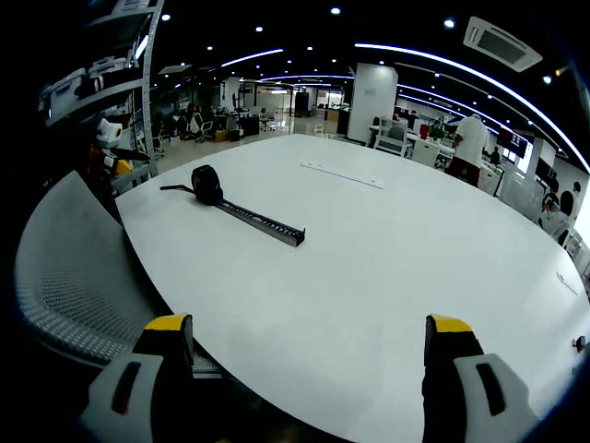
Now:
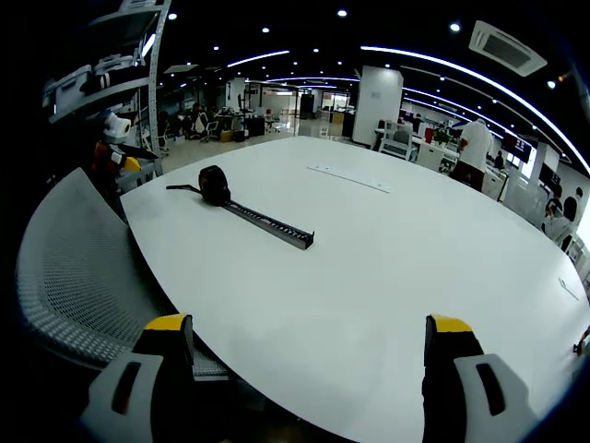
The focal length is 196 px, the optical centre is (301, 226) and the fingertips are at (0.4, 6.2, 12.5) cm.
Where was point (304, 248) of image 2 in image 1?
[295, 245]
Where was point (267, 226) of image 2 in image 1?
[259, 224]
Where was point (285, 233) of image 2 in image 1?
[276, 230]
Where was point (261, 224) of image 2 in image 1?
[253, 222]
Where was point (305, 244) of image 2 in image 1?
[296, 241]
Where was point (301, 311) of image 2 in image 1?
[294, 309]
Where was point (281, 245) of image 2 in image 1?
[274, 244]
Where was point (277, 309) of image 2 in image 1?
[269, 308]
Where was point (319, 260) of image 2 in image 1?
[312, 258]
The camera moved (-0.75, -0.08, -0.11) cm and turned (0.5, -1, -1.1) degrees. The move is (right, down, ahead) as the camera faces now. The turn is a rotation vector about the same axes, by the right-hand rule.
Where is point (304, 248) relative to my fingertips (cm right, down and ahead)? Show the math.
Match in image 1: (295, 245)
Lens distortion: small
With the camera's turn undone = (295, 245) rotated by (-0.5, 1, 1.1) degrees = (298, 247)
Parallax in x = 298 - 304 = -6 px, too small to triangulate
Depth by eye: about 33.4 cm
Right of the camera = (x - centre x) * depth / focal length = (304 - 301) * 33.4 / 196 = 0.5 cm
Down from the camera = (y - centre y) * depth / focal length = (248 - 226) * 33.4 / 196 = 3.7 cm
Offset = (right, down, depth) - fingertips = (0.5, 3.7, 33.4) - (0.4, 6.2, 12.5) = (0.1, -2.5, 20.9) cm
Between the fingers? no
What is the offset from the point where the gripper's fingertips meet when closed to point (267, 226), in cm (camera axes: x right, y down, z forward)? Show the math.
Match in image 1: (259, 224)
Lens distortion: small
With the camera's turn undone = (259, 224) rotated by (-0.5, 1, 1.1) degrees = (263, 225)
Parallax in x = 263 - 267 = -4 px, too small to triangulate
Depth by eye: about 36.6 cm
Right of the camera = (x - centre x) * depth / focal length = (267 - 301) * 36.6 / 196 = -6.3 cm
Down from the camera = (y - centre y) * depth / focal length = (226 - 226) * 36.6 / 196 = 0.0 cm
Offset = (right, down, depth) - fingertips = (-6.3, 0.0, 36.6) - (0.4, 6.2, 12.5) = (-6.7, -6.2, 24.1) cm
Between the fingers? no
